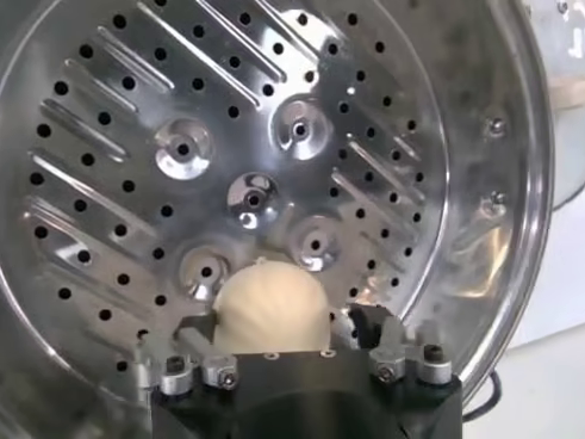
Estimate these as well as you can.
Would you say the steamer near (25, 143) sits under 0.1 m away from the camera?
no
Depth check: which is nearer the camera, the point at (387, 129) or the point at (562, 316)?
point at (387, 129)
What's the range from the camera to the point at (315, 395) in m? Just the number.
0.14
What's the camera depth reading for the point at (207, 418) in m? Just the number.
0.13
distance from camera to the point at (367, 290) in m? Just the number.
0.28
